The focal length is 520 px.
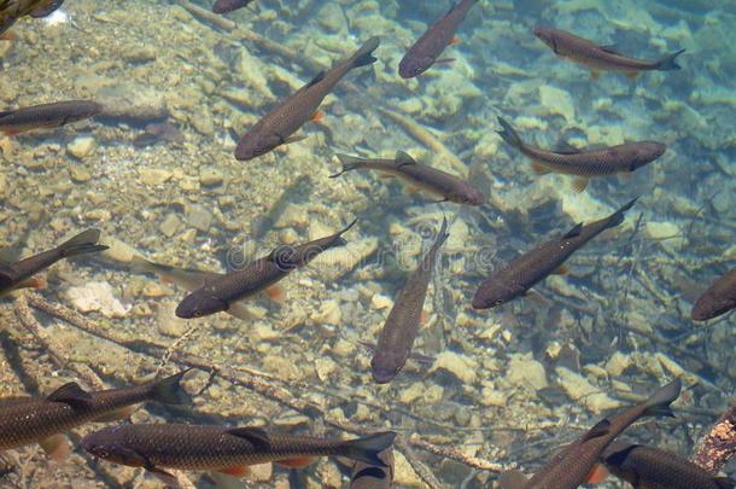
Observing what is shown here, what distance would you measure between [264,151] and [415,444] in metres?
3.29

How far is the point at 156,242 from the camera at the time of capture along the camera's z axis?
20.7ft

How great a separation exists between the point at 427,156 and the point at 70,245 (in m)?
6.30

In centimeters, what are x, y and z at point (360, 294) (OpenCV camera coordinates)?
(-11, 66, 695)

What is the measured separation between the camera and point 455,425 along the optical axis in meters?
5.76

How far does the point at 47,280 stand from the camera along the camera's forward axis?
5.23 metres

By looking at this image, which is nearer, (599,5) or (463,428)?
(463,428)

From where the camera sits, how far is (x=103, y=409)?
10.9 feet

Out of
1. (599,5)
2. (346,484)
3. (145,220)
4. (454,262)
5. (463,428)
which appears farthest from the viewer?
(599,5)

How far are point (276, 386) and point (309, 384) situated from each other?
40cm

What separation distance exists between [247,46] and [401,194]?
16.4ft

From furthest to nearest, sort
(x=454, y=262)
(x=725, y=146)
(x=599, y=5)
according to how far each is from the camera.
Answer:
(x=599, y=5) → (x=725, y=146) → (x=454, y=262)

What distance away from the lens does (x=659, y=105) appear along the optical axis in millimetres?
14375

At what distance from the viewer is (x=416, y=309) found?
4855 mm

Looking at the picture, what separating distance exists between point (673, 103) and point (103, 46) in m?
14.2

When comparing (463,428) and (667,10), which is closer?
(463,428)

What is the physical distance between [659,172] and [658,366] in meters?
6.26

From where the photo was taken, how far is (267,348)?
574 centimetres

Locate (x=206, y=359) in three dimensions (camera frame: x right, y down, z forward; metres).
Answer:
(-1.53, 1.09, 4.92)

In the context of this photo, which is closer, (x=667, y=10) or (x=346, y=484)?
(x=346, y=484)

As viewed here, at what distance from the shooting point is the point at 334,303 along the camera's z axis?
651 centimetres

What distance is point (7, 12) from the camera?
8.95 ft

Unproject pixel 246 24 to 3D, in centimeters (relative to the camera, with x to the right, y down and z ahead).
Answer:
(-274, -496, 1169)
